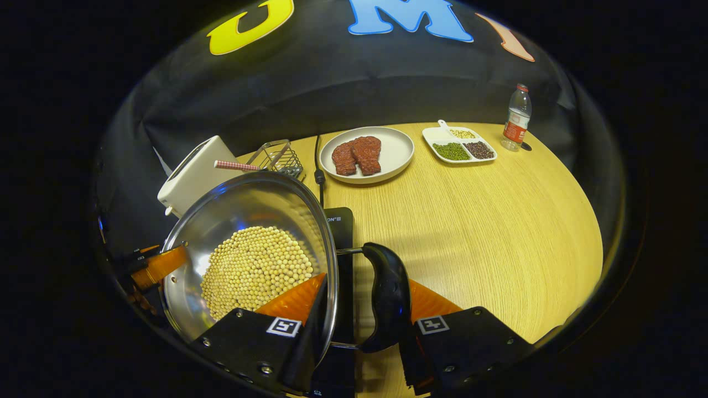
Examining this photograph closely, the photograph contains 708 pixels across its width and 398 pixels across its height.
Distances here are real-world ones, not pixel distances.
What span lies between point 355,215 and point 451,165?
9.21 inches

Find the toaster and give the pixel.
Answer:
(191,174)

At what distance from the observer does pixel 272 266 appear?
178 mm

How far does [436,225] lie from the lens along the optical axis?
25.2cm

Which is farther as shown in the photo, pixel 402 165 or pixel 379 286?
pixel 402 165

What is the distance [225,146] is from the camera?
32.7cm

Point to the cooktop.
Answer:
(342, 232)

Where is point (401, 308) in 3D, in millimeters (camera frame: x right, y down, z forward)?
(26, 66, 80)

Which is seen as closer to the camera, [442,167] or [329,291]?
[329,291]

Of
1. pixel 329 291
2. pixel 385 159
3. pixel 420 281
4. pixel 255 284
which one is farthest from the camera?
pixel 385 159

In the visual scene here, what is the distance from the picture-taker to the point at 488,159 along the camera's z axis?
29.7 cm

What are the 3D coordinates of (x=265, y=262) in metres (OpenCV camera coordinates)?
(-0.106, 0.080, 0.182)

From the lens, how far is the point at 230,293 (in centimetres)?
15.5

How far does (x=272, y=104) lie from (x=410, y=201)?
1.495ft

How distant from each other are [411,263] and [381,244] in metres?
0.06

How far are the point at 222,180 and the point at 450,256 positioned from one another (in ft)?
1.55

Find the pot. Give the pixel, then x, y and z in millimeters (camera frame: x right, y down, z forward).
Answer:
(249, 221), at (-147, 28, 216)

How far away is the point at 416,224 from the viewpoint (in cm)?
26.3

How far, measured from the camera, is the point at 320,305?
85 millimetres

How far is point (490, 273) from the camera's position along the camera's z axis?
6.95 inches
